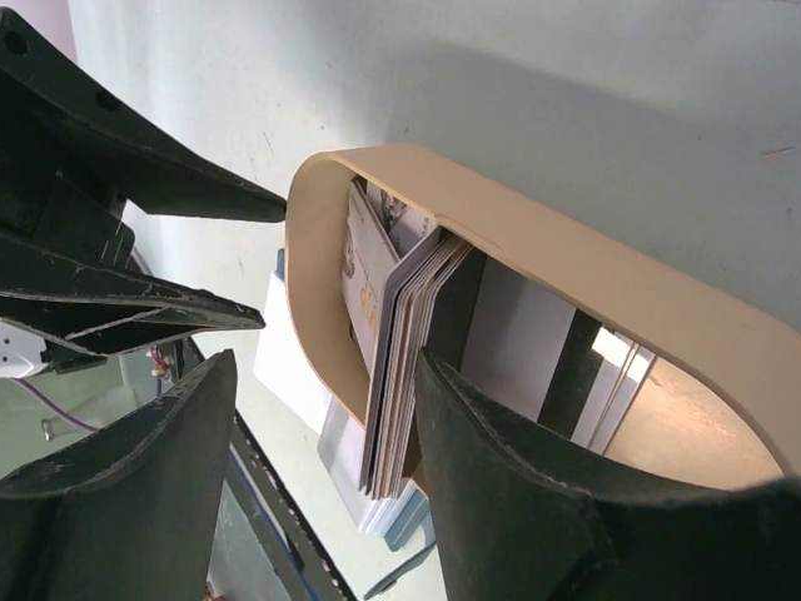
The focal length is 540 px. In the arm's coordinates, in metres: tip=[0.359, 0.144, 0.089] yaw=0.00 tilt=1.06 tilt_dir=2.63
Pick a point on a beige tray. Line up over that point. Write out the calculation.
Beige tray: at (717, 337)
Where the gripper would land: (451, 317)
Gap right in the image ≈ 0.071 m
Gap up in the image ≈ 0.027 m, after correcting for the viewing angle (in raw pixels, the point is below the landing spot)
Image right, in the arm's axes = (cos(yaw), sin(yaw)) = (cos(0.00), sin(0.00)) = (1.000, 0.000)
Image up, in the arm's axes = (-sin(yaw), cos(yaw)) = (0.000, 1.000)
Move = gap right × image right + gap up × image up = 0.071 × (1.000, 0.000) + 0.027 × (0.000, 1.000) = (0.071, 0.027) m
New position = tip + move = (0.359, 0.144) + (0.071, 0.027) = (0.430, 0.171) m
Length of the move = √(0.071² + 0.027²) = 0.076 m
Already lined up (within 0.02 m)? 0.076 ≥ 0.02, so no
